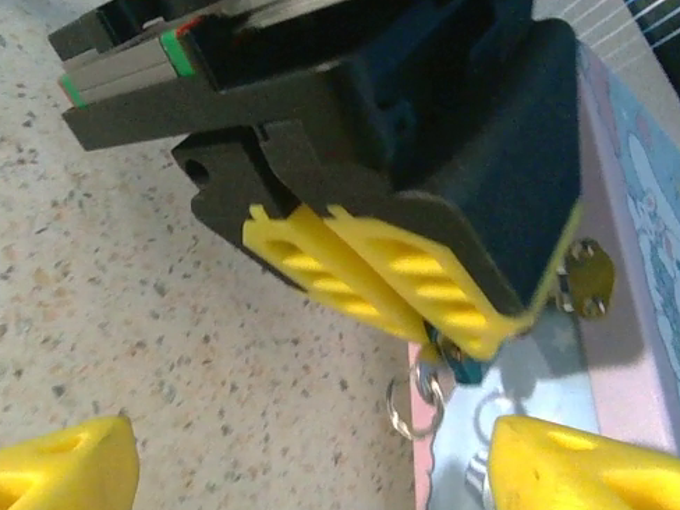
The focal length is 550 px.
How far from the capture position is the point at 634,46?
0.534m

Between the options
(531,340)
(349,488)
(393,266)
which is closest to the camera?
(393,266)

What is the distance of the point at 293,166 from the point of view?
0.077 m

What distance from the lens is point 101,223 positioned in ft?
0.518

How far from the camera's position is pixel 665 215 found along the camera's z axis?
186mm

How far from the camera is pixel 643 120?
209mm

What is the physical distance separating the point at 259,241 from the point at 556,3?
44.7cm

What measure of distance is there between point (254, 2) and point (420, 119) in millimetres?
28

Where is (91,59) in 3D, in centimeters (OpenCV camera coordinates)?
(-4.5, -3.5, 9.4)

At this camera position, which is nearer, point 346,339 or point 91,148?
point 91,148

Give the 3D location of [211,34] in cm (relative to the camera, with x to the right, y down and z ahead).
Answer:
(-1.7, -2.9, 7.1)

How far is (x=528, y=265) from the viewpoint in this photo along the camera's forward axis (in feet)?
0.309

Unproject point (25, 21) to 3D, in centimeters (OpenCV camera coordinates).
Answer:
(-10.1, -7.5, 16.6)

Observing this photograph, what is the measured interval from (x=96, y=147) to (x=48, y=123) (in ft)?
0.238

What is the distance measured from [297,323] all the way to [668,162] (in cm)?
15.4

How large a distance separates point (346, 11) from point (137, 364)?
11.6cm

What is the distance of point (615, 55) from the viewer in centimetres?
49.2

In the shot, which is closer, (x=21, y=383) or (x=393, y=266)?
(x=393, y=266)

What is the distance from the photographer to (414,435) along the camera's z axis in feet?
0.616

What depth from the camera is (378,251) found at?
0.094m

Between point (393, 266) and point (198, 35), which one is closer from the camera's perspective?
point (198, 35)

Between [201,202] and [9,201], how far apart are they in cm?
7.5

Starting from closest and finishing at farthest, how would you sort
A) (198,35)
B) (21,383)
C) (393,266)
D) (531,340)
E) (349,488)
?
(198,35) < (393,266) < (21,383) < (531,340) < (349,488)
